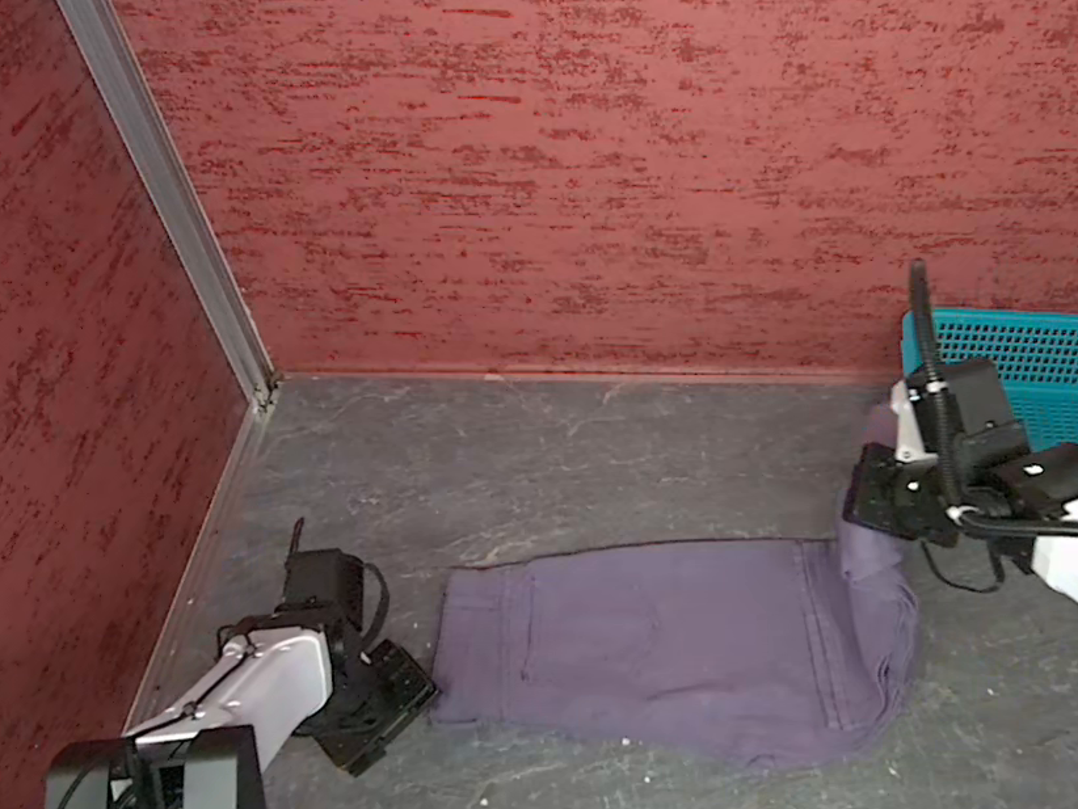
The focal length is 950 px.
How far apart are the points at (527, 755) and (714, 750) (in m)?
0.180
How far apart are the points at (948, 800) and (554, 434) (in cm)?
61.5
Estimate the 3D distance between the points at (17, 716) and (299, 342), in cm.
56.9
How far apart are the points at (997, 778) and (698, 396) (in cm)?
57.7
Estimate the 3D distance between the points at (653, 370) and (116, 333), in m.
0.623
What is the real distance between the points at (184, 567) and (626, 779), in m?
0.593
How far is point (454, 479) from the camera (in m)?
1.141
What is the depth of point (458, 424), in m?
1.194
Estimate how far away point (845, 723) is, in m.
0.919
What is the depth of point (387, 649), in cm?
85.7
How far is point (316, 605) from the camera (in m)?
0.751
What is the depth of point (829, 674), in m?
0.962
